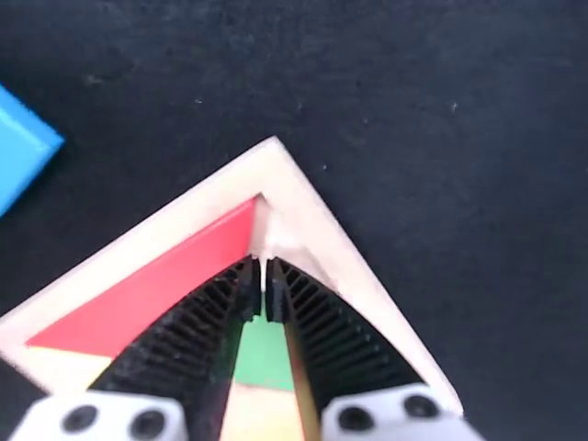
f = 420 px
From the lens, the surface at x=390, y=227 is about 0.133 m away.
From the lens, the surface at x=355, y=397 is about 0.078 m away.
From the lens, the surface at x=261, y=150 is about 0.121 m away.
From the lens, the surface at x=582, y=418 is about 0.171 m away.
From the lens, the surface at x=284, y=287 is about 0.114 m away.
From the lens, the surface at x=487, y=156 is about 0.123 m away.
